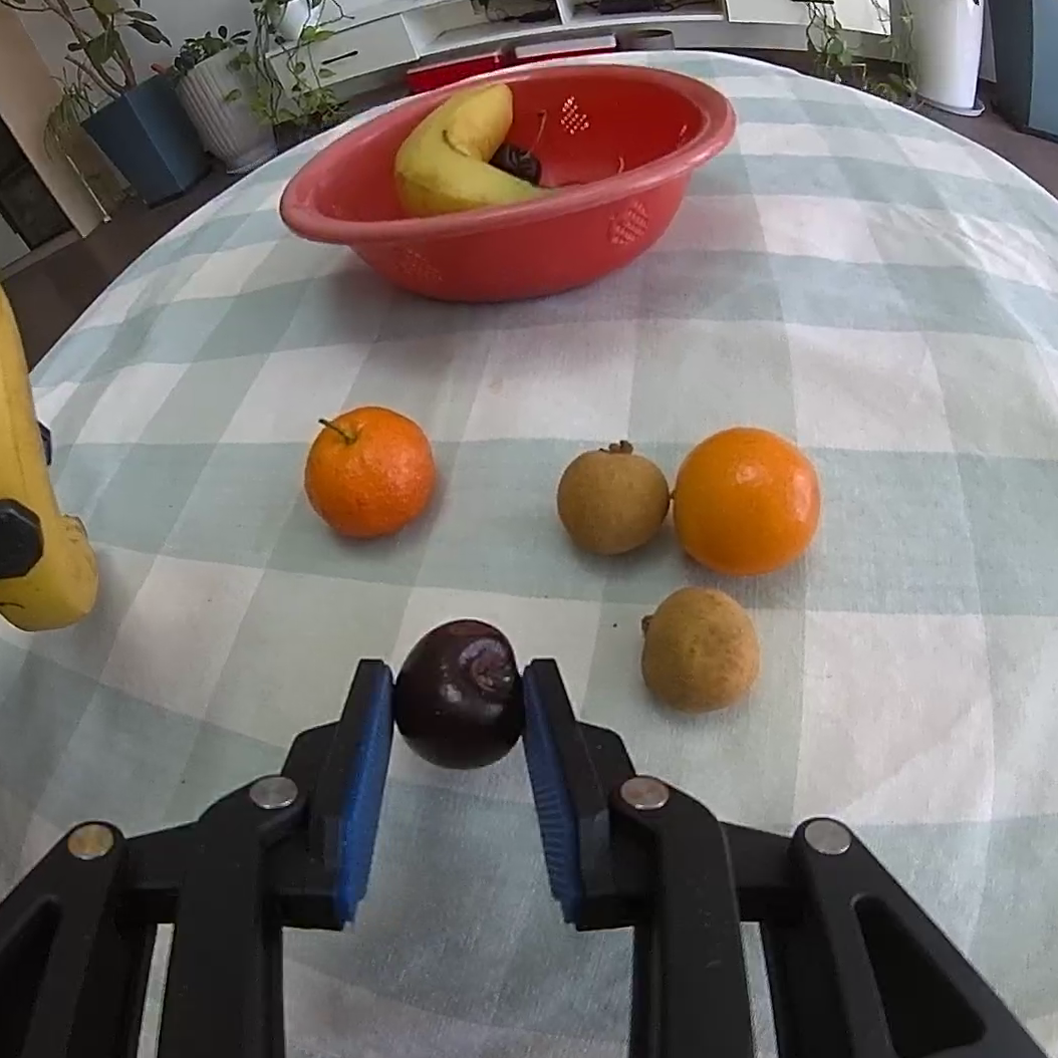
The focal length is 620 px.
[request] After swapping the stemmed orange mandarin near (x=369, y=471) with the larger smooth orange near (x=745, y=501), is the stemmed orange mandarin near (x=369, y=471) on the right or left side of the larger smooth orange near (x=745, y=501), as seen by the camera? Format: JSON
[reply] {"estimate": "right"}
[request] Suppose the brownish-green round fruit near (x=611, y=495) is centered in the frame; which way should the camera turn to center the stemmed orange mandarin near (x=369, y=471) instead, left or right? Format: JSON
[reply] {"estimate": "left"}
